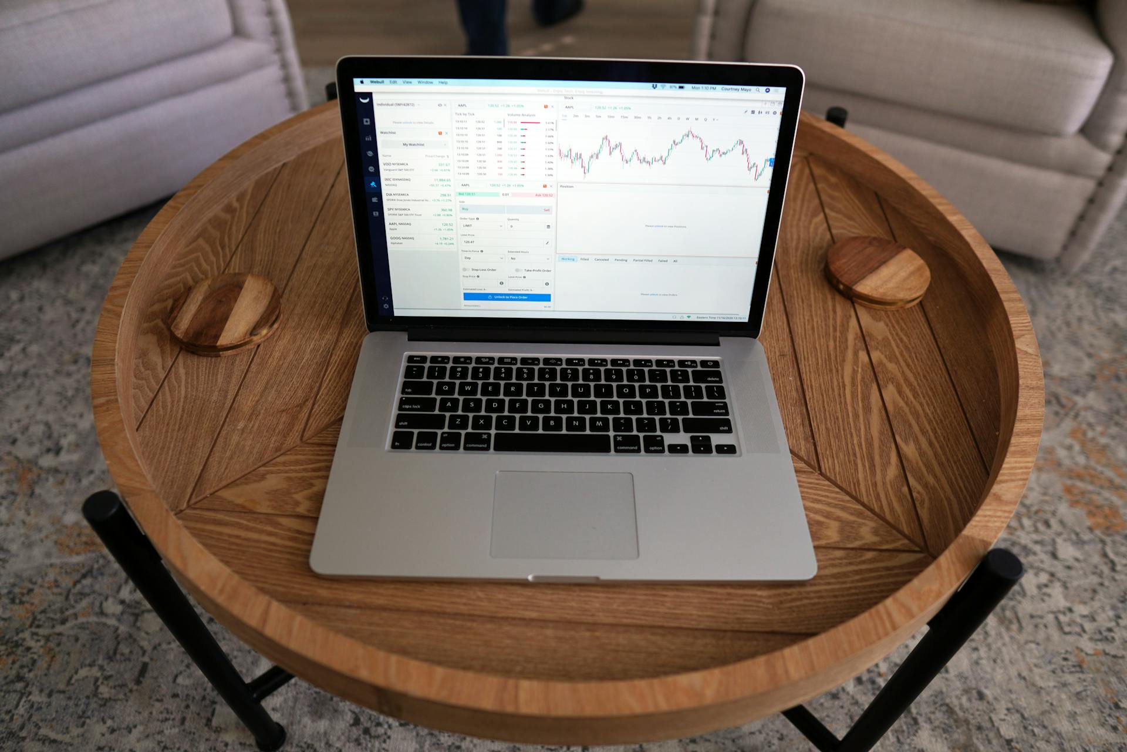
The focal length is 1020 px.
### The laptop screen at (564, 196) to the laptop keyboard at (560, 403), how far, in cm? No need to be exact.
17

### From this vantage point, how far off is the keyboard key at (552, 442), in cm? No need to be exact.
80

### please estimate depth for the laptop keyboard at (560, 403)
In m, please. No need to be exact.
0.83

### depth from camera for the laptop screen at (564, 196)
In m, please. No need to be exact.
0.82

